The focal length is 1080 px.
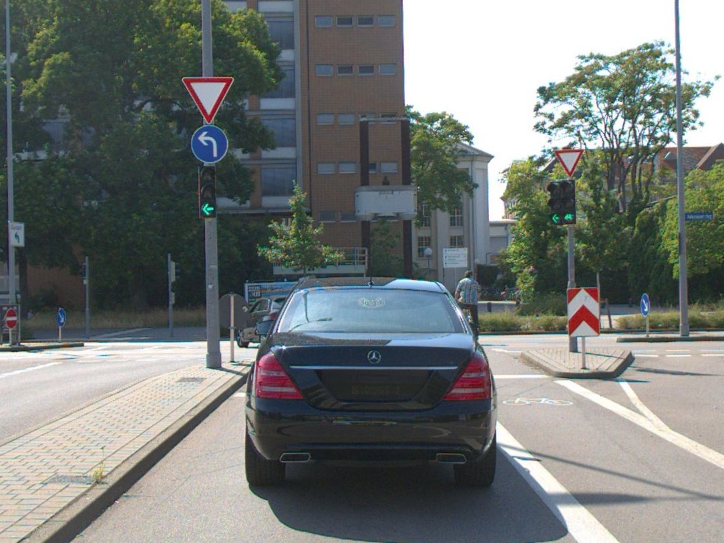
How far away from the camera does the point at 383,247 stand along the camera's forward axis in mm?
68267

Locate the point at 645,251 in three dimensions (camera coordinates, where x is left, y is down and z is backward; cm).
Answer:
(-1710, -116, -6475)

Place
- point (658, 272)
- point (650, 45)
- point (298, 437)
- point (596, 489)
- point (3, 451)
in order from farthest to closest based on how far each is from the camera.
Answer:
point (650, 45), point (658, 272), point (3, 451), point (596, 489), point (298, 437)

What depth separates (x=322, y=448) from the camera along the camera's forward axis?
22.5 ft

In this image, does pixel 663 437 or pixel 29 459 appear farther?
pixel 663 437

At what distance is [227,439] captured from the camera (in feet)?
33.7

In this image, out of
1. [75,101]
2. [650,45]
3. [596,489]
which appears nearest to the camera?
[596,489]

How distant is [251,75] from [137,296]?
13.4 metres

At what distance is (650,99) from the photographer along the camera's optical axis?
70129mm

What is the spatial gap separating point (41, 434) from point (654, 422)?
6.37 meters

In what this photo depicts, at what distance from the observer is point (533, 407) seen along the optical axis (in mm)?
13042

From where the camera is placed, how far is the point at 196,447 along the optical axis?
972 cm

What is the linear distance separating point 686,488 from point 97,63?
5057 cm

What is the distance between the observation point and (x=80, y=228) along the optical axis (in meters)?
54.0

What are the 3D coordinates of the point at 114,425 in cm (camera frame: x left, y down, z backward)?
(240, 142, -1048)

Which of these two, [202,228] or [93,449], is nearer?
[93,449]

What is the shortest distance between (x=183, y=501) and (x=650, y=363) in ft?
44.1

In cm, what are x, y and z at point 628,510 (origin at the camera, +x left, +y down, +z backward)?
(-180, 154, -725)

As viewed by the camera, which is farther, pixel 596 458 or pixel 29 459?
pixel 596 458

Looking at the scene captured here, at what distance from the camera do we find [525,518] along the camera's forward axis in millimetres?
7004

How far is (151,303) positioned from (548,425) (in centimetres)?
5897

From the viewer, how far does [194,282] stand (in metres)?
63.9

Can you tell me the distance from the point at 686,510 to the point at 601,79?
68061 mm
